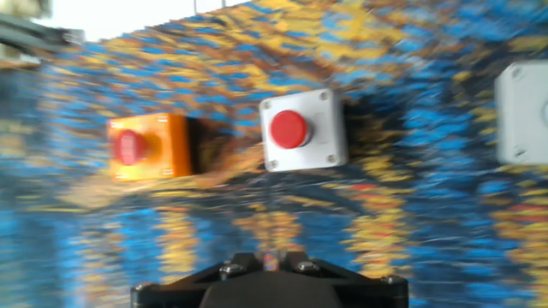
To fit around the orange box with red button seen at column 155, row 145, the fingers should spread 0.082 m.
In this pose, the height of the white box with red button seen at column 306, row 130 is 0.096 m.
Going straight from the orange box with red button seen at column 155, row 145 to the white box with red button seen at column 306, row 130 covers 0.185 m.
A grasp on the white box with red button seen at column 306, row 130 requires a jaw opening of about 0.078 m.
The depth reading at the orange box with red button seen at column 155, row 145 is 0.424 m.
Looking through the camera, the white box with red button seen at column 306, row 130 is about 0.329 m away.
